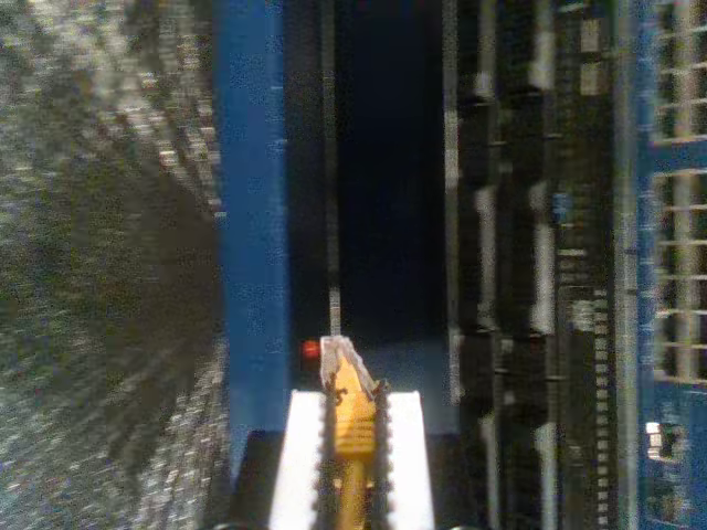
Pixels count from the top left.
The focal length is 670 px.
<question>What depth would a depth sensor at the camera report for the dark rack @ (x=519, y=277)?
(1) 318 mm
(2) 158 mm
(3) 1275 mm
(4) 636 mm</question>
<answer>(1)</answer>
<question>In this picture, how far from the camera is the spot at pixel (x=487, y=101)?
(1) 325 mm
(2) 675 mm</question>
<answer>(1)</answer>
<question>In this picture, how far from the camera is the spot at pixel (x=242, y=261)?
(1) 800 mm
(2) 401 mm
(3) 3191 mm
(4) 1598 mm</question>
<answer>(2)</answer>
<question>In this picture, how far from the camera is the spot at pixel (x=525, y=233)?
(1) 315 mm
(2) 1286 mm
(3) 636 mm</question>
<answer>(1)</answer>
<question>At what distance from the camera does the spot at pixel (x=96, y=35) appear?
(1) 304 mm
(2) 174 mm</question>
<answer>(1)</answer>
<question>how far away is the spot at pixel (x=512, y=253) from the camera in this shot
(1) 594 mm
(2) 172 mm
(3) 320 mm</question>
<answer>(3)</answer>
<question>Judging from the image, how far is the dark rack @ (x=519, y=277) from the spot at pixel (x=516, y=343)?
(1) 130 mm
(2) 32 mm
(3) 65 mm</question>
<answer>(2)</answer>
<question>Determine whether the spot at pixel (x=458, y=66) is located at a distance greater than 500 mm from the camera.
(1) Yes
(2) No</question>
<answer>(2)</answer>
